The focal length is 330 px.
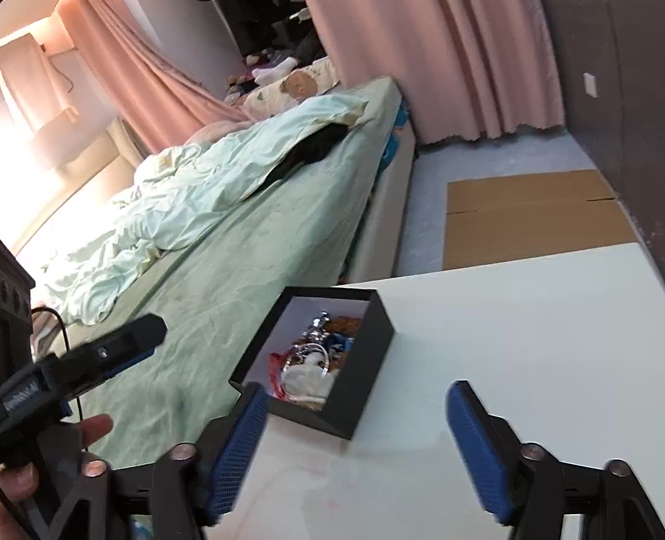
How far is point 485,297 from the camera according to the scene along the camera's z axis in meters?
0.280

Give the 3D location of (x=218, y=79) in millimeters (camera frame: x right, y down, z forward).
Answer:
(-820, -1367, 1929)

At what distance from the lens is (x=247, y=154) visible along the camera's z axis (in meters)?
1.014

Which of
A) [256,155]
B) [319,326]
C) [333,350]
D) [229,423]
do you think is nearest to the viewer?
[229,423]

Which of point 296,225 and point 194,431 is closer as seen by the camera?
point 194,431

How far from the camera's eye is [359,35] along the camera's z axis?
1247 millimetres

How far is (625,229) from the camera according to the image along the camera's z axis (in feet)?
2.308

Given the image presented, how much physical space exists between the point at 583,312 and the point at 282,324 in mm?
283

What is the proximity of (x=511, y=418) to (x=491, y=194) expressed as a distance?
3.608ft

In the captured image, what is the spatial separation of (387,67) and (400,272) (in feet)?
3.388

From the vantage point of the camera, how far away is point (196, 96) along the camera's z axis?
5.385 ft

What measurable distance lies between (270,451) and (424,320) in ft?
0.616

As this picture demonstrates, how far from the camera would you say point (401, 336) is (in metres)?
0.292

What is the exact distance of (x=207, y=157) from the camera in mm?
1198

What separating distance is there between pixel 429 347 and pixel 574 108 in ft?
4.826

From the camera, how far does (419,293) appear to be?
32.1cm

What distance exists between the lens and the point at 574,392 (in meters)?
0.177

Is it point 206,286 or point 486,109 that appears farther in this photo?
point 486,109

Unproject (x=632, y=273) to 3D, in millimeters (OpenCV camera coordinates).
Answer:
(280, -6, 209)

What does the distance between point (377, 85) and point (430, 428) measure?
1414 millimetres

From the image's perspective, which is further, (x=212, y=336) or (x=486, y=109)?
(x=486, y=109)

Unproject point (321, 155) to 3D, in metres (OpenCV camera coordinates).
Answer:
(-0.031, -0.284, 0.769)

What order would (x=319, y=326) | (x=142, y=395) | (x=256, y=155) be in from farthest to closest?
(x=256, y=155) > (x=142, y=395) > (x=319, y=326)
